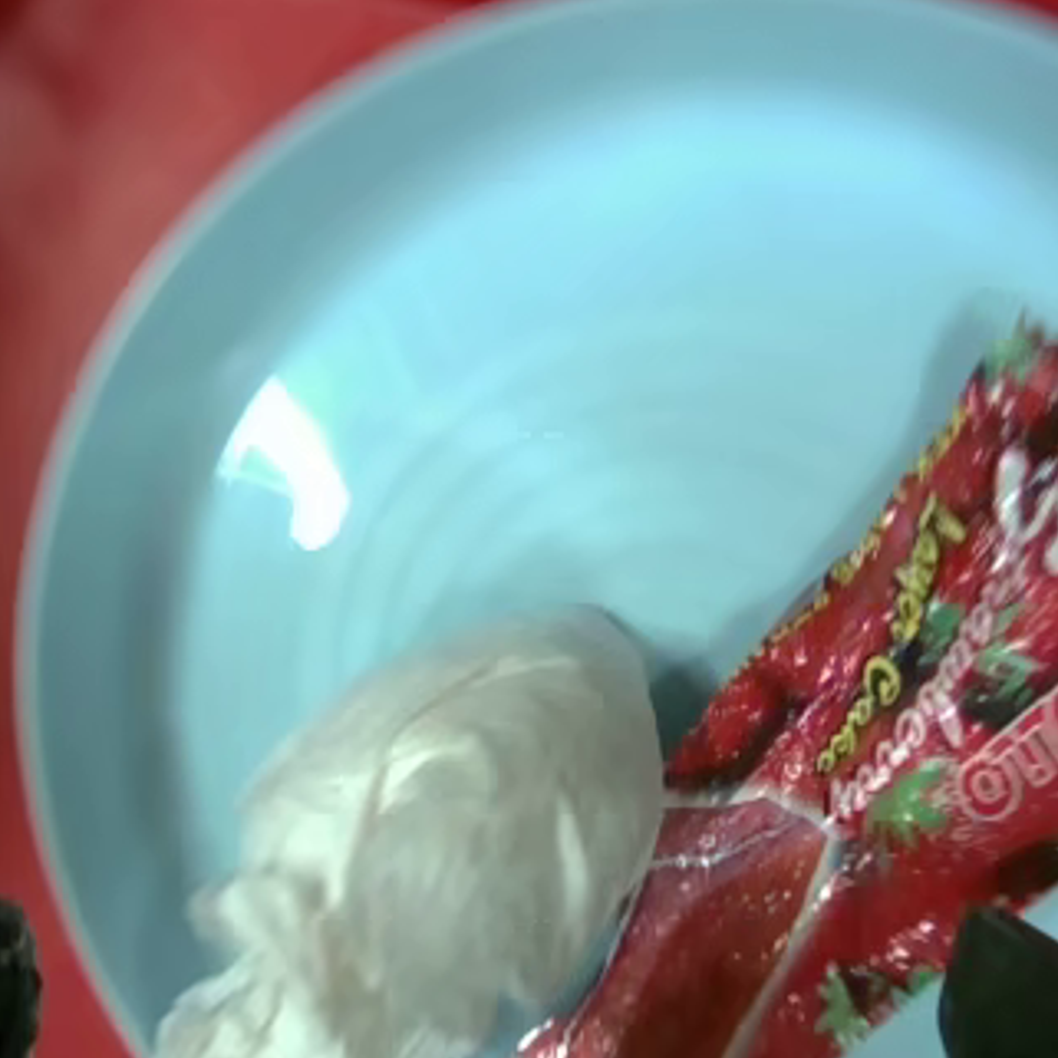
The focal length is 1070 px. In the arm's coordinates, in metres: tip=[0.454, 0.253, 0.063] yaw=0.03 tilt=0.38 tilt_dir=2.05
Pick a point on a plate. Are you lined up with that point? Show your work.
Plate: at (545, 337)
Where the gripper would land: (548, 799)
Error right in the image ≈ -0.003 m
Error up in the image ≈ 0.061 m
Image right, in the arm's axes = (cos(yaw), sin(yaw)) = (cos(0.03), sin(0.03)) = (1.000, 0.030)
Image up, in the arm's axes = (-sin(yaw), cos(yaw)) = (-0.030, 1.000)
Move = error right × image right + error up × image up = -0.003 × (1.000, 0.030) + 0.061 × (-0.030, 1.000) = (-0.005, 0.061) m
Target = tip + move = (0.454, 0.253) + (-0.005, 0.061) = (0.449, 0.314) m
Length of the move = √((-0.005)² + 0.061²) = 0.061 m
Lined up (within 0.02 m)? 0.061 ≥ 0.02, so no
